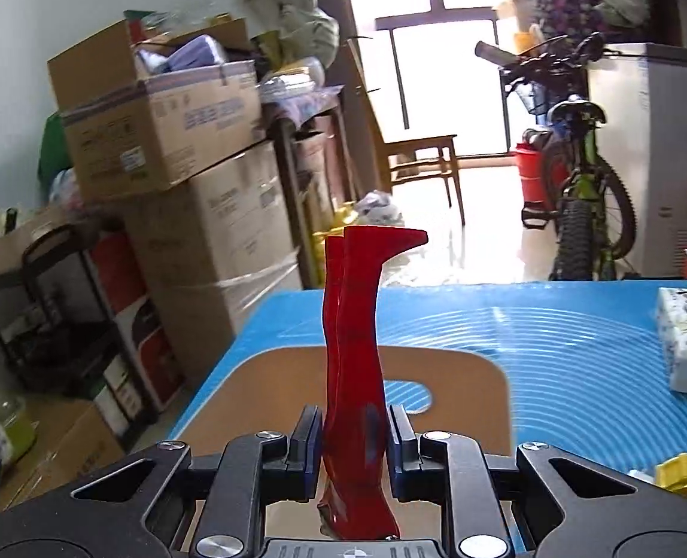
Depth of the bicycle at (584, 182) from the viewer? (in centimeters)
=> 92.5
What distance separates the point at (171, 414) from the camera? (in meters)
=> 1.163
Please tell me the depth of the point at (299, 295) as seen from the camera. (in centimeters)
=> 67.5
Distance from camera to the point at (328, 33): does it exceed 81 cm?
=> yes
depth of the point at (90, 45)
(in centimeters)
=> 71.0
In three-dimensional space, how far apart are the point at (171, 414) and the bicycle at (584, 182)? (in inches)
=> 48.8
